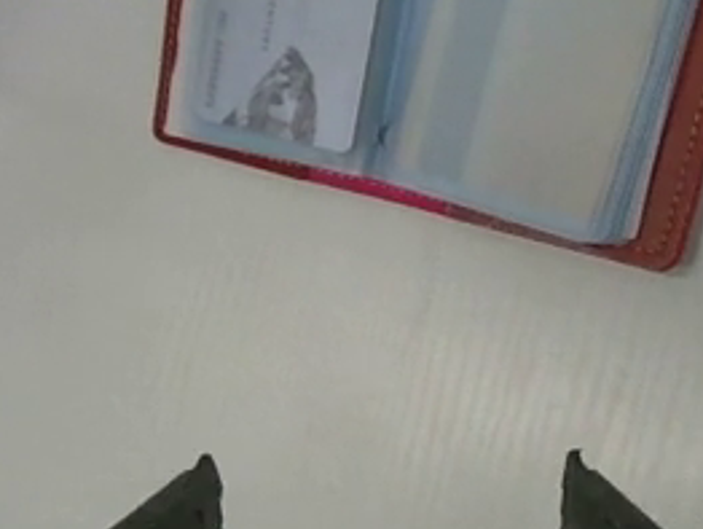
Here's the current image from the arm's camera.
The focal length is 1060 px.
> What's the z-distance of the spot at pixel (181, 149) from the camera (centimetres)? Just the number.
30.8
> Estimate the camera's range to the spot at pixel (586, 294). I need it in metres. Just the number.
0.242
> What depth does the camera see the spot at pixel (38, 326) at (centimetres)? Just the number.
34.4
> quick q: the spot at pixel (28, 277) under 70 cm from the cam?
yep
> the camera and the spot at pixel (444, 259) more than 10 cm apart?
yep
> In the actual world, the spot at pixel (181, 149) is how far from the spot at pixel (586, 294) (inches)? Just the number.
5.0
